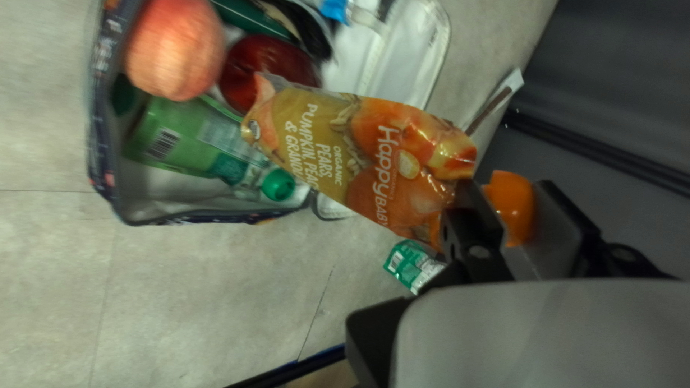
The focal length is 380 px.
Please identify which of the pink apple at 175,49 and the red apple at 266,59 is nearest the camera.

The pink apple sits closer.

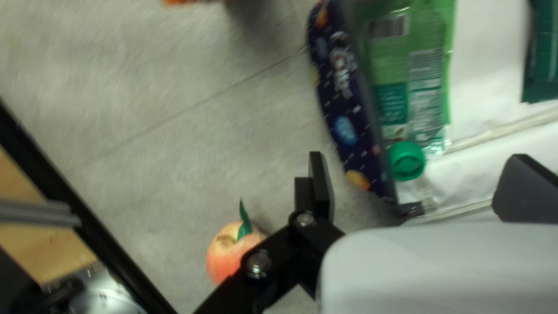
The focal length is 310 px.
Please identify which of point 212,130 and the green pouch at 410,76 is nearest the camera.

The green pouch at 410,76 sits closer.

